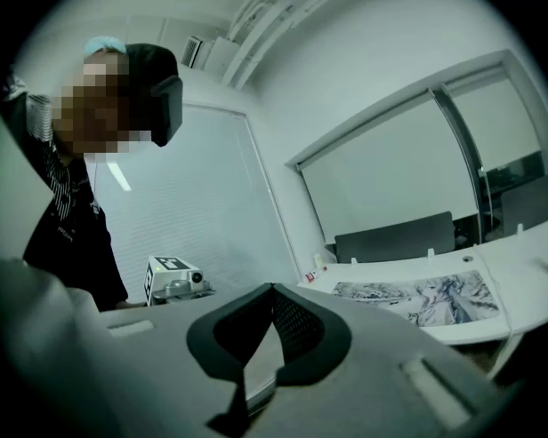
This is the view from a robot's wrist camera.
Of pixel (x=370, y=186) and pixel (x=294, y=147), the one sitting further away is pixel (x=294, y=147).
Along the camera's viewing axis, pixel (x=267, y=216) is 102.5 cm out.
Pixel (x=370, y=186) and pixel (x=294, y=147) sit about 71.3 cm from each other.
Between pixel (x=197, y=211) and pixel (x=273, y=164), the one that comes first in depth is pixel (x=197, y=211).
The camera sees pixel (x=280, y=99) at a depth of 104.9 cm.
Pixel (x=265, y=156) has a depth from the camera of 110.8 cm.
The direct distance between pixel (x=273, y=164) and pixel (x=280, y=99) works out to 69.8 cm.
